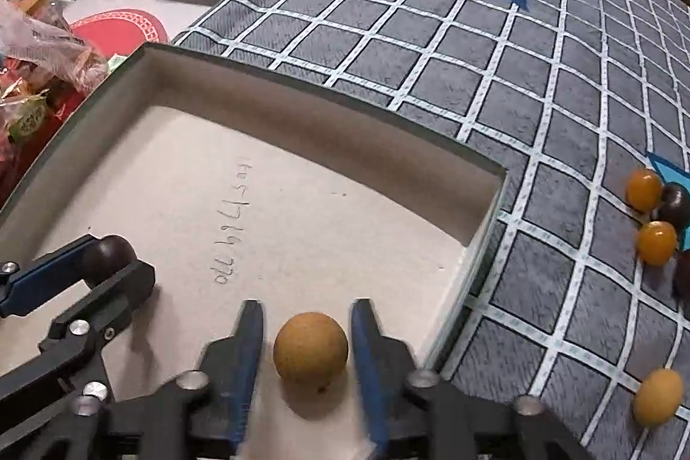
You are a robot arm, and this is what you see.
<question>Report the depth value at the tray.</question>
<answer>15.7 cm</answer>
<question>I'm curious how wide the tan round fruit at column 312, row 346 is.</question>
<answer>2.3 cm</answer>
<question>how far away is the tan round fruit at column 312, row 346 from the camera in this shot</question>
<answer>10.0 cm</answer>
